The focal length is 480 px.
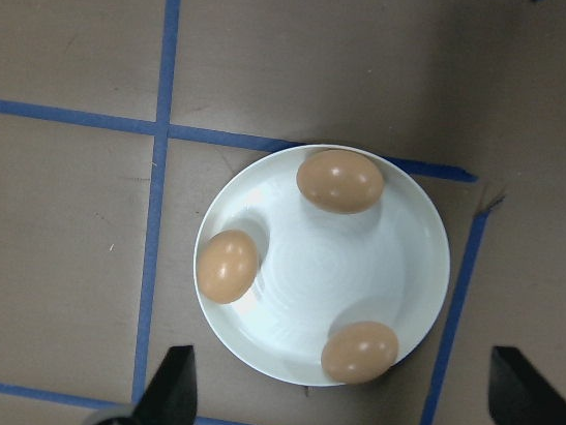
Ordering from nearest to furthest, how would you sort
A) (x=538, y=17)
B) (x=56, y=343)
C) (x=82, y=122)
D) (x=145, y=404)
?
(x=145, y=404), (x=538, y=17), (x=82, y=122), (x=56, y=343)

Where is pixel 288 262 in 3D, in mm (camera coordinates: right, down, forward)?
(4, 37, 362)

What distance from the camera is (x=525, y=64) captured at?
1.038 feet

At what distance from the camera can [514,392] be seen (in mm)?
121

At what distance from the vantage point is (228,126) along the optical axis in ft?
1.12

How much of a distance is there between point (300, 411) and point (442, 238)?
0.19 m

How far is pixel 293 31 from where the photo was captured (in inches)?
12.66

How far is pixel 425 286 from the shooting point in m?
0.35

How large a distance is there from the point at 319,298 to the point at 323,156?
11.5cm

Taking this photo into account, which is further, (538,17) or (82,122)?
(82,122)

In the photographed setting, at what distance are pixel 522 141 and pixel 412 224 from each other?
95 millimetres

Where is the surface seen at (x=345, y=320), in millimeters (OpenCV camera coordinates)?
(48, 83, 370)

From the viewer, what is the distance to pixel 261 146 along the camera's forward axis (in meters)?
0.34

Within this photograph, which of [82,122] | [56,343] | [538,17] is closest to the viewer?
[538,17]

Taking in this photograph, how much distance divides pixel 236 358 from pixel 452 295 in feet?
0.58

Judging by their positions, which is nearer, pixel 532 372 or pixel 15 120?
pixel 532 372

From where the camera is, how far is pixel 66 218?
1.211 ft

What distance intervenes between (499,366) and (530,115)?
24.9 centimetres

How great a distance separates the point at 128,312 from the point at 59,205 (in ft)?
0.33

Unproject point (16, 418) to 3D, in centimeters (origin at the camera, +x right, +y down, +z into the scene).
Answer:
(-23.0, 17.7, 42.0)

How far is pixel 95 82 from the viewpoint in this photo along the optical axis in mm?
341

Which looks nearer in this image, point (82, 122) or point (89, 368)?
point (82, 122)

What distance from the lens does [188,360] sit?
0.14 m
